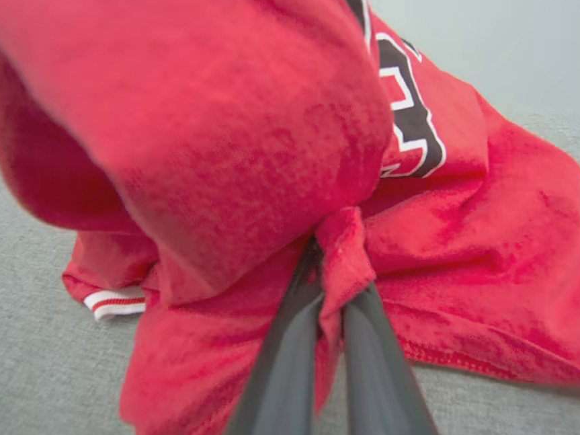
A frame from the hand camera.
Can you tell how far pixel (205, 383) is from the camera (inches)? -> It's about 3.8in away.
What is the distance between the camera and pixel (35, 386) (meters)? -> 0.135m.
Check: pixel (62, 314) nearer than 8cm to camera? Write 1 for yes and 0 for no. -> 0
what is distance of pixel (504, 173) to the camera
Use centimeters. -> Close to 14.9cm.
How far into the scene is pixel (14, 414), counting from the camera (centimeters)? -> About 12.9cm from the camera.
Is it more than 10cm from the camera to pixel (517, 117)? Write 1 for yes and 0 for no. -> 1
